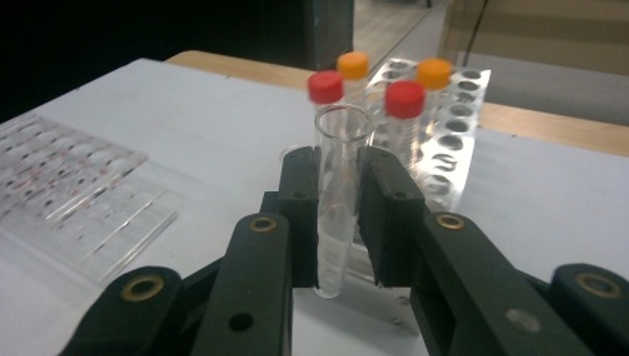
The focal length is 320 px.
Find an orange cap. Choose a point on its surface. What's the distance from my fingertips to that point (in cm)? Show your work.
Where the fingertips would meet: at (339, 202), depth: about 11.2 cm
Orange cap: at (352, 63), depth: about 21.3 cm
Forward = object depth - fingertip depth = 21.3 - 11.2 = 10.1 cm
Right of the fingertips: about 1.7 cm
Down from the fingertips: about -8.5 cm
Distance = sqrt(forward^2 + right^2 + down^2) = sqrt(10.1^2 + 1.7^2 + (-8.5)^2) = 13.3 cm
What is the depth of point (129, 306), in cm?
5.4
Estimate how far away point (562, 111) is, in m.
1.590
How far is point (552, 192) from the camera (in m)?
0.291
